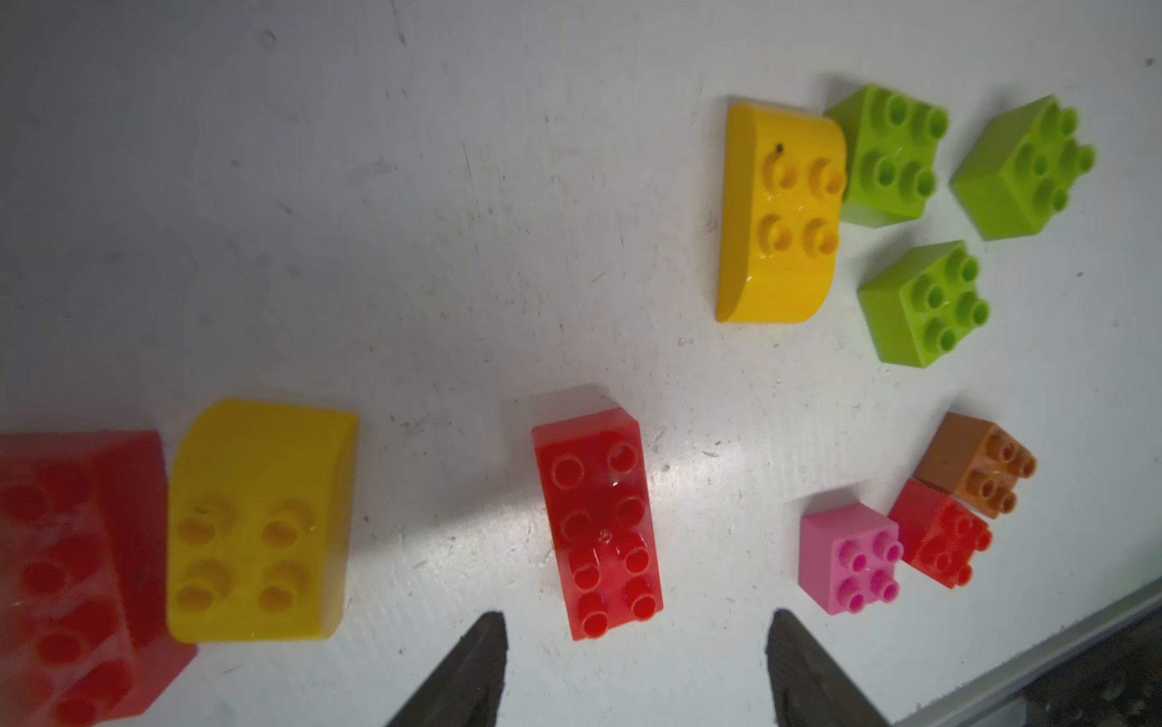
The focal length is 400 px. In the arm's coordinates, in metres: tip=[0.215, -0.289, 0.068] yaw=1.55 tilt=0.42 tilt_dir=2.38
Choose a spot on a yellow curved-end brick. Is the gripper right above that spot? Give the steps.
Yellow curved-end brick: pixel (264, 471)
Going straight down, the gripper lands at: (593, 561)
Gap right in the picture ≈ -0.080 m
Gap up in the picture ≈ 0.031 m
Picture right, in the arm's axes = (cos(yaw), sin(yaw)) = (cos(1.55), sin(1.55)) = (0.021, 1.000)
Picture up, in the arm's axes = (-sin(yaw), cos(yaw)) = (-1.000, 0.021)
Move = gap right * picture right + gap up * picture up = -0.080 * (0.021, 1.000) + 0.031 * (-1.000, 0.021) = (-0.033, -0.079) m
Target = tip + move = (0.215, -0.289) + (-0.033, -0.079) = (0.182, -0.368) m
Length of the move = sqrt((-0.033)^2 + (-0.079)^2) = 0.086 m
Lined up (within 0.02 m)? 0.086 >= 0.02, so no
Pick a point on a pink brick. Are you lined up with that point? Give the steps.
Pink brick: pixel (849, 541)
Going straight down, the gripper lands at: (593, 561)
Gap right in the picture ≈ 0.101 m
Gap up in the picture ≈ -0.013 m, ignoring height (the point only appears above the landing spot because of the viewpoint)
Picture right, in the arm's axes = (cos(yaw), sin(yaw)) = (cos(1.55), sin(1.55)) = (0.021, 1.000)
Picture up, in the arm's axes = (-sin(yaw), cos(yaw)) = (-1.000, 0.021)
Move = gap right * picture right + gap up * picture up = 0.101 * (0.021, 1.000) + (-0.013) * (-1.000, 0.021) = (0.015, 0.101) m
Target = tip + move = (0.215, -0.289) + (0.015, 0.101) = (0.230, -0.188) m
Length of the move = sqrt(0.015^2 + 0.101^2) = 0.102 m
Lined up (within 0.02 m)? 0.102 >= 0.02, so no
